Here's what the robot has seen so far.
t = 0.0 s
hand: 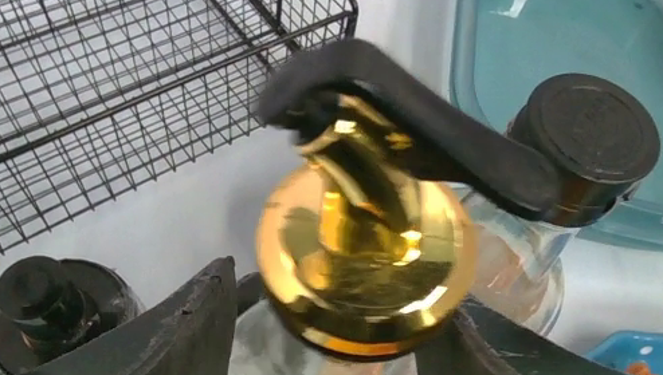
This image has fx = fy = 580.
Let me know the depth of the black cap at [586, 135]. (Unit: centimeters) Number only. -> 12.9
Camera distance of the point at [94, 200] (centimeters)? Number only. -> 37.7
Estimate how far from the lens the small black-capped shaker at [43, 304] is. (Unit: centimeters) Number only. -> 20.0
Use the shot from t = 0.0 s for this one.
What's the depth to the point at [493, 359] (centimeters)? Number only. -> 8.2
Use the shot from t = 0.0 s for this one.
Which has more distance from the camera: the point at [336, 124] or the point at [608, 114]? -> point at [608, 114]
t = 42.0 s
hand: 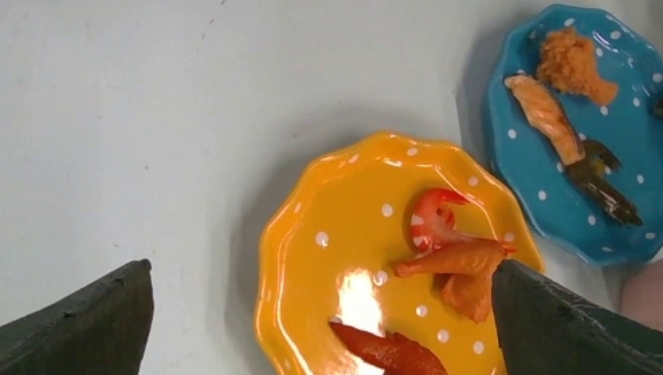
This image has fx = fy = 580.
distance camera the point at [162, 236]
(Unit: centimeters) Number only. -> 32.0
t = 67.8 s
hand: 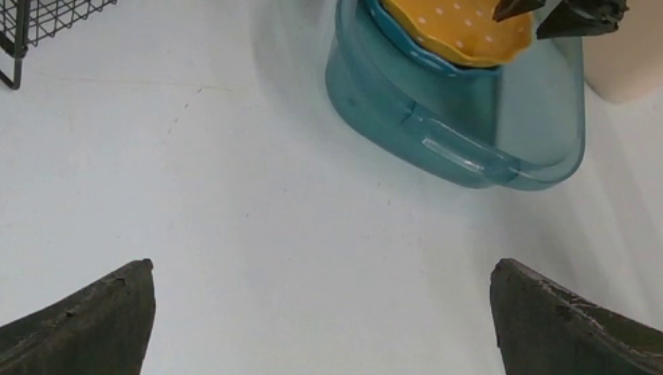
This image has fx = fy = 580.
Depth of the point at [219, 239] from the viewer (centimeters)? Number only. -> 39.7
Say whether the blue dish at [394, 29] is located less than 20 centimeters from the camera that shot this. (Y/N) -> N
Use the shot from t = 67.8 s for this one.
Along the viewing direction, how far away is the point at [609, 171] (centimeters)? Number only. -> 66.2
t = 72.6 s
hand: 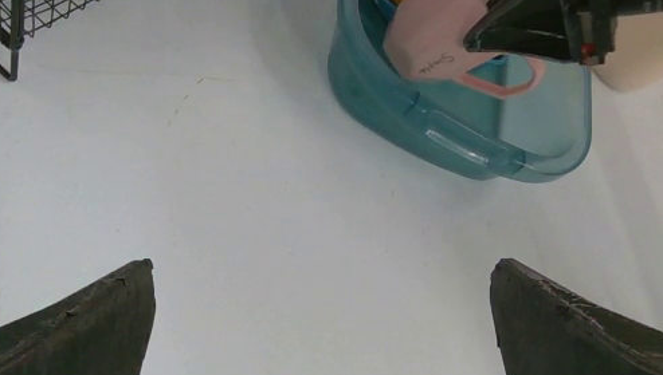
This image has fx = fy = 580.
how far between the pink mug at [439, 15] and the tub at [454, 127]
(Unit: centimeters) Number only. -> 8.6
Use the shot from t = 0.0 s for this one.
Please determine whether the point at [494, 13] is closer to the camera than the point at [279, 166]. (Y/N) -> N
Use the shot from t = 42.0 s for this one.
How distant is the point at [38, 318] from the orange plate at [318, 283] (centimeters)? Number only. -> 24.5
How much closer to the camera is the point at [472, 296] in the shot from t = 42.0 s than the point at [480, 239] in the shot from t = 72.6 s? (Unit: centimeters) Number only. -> 15.1
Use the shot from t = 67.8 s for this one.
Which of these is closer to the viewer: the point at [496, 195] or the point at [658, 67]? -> point at [496, 195]
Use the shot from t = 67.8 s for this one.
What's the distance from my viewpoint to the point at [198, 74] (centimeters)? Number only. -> 44.8
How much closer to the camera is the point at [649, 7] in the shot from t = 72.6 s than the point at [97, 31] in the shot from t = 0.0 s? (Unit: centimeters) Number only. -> 12.0
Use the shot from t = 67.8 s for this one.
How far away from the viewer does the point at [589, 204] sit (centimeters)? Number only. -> 61.8
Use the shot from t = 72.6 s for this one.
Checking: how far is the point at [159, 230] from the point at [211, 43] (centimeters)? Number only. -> 16.3
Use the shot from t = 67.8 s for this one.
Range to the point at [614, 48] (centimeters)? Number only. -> 67.1
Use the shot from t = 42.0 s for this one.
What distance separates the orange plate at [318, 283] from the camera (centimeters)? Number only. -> 34.0
